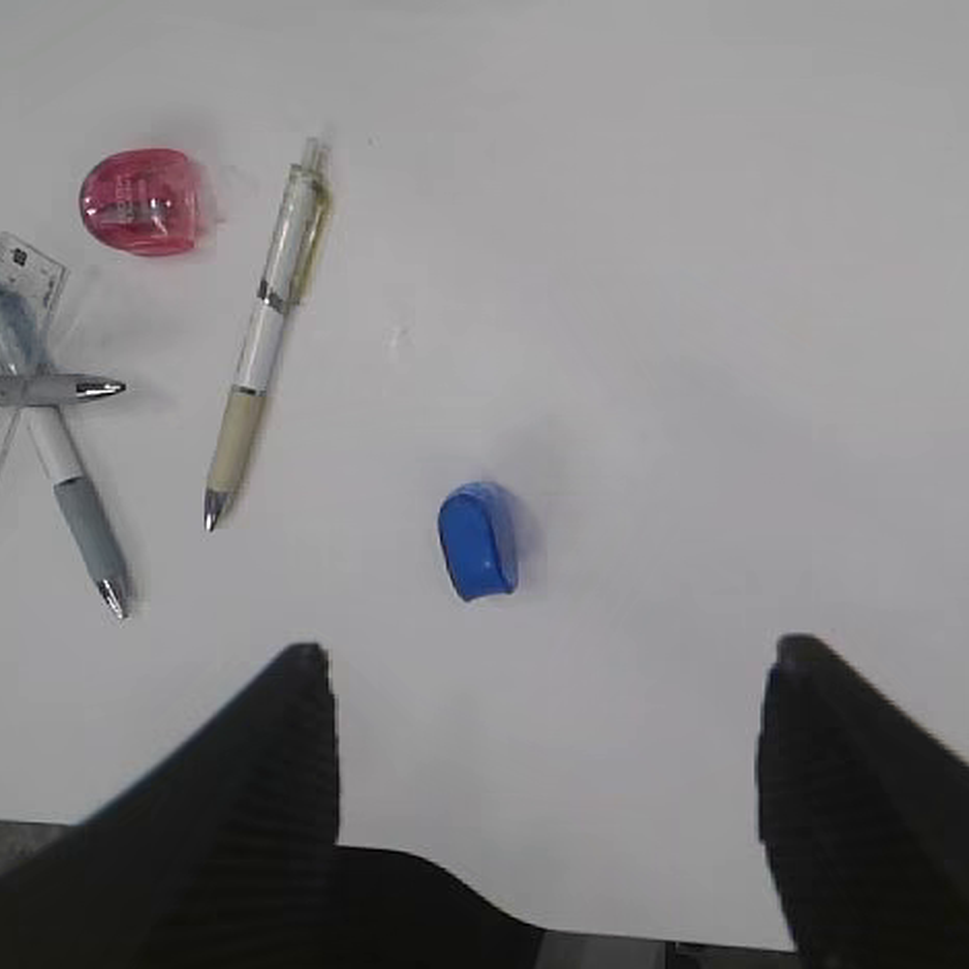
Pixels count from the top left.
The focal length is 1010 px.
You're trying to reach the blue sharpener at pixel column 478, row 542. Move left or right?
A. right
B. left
B. left
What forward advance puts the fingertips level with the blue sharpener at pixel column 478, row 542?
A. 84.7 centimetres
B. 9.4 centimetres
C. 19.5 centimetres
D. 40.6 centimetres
C. 19.5 centimetres
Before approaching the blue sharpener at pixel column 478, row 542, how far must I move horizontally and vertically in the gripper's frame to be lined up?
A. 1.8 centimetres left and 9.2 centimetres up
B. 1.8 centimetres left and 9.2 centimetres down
B. 1.8 centimetres left and 9.2 centimetres down
